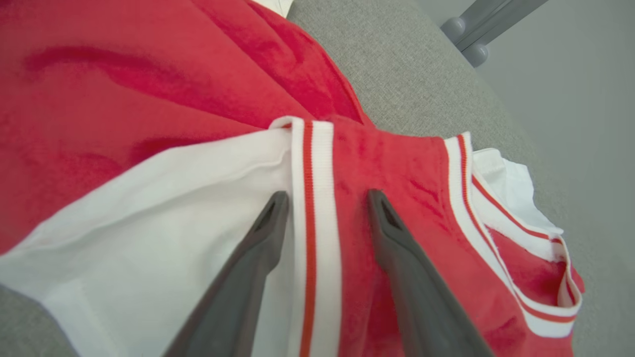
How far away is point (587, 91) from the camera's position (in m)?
0.387

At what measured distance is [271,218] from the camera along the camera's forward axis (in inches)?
3.47

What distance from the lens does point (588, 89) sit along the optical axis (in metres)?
0.385

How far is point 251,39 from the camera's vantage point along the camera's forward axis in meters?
0.138

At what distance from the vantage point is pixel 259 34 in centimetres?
13.7

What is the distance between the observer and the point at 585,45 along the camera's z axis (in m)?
0.350

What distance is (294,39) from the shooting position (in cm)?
14.0
